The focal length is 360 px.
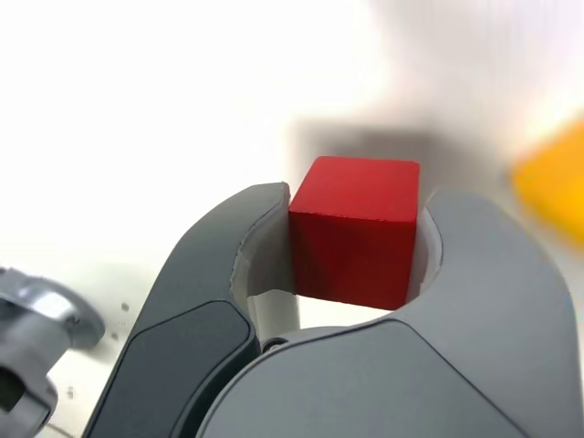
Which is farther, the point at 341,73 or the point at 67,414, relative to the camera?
the point at 67,414

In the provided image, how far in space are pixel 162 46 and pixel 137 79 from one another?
2.8cm

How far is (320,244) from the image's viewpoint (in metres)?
0.111

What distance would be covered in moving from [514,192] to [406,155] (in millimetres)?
59

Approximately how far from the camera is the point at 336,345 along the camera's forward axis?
59mm

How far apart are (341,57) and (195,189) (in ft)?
0.418

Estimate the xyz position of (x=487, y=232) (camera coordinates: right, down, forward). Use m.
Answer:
(0.045, 0.003, 0.080)

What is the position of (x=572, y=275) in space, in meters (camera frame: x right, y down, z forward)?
(0.163, 0.032, 0.202)

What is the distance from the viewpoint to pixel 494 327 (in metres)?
0.059

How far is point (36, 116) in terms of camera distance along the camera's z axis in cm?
24.2

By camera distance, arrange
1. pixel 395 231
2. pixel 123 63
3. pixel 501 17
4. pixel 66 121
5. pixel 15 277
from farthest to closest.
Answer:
pixel 15 277 > pixel 66 121 > pixel 123 63 > pixel 501 17 > pixel 395 231

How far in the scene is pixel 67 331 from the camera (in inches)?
14.60

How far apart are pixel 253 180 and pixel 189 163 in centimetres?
4.4

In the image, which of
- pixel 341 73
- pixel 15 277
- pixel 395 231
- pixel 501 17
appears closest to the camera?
pixel 395 231

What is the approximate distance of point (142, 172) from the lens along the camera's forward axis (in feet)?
0.807

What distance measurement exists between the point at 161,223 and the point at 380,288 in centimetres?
20.2

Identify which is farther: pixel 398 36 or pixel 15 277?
pixel 15 277

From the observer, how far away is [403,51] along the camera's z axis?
16.2 cm

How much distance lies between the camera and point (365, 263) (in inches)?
4.31

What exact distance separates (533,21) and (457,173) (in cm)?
7.2

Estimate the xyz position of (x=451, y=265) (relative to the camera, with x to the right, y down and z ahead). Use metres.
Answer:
(0.033, 0.009, 0.072)

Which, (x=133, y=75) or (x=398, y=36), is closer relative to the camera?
(x=398, y=36)

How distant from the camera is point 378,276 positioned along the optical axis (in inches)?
4.35
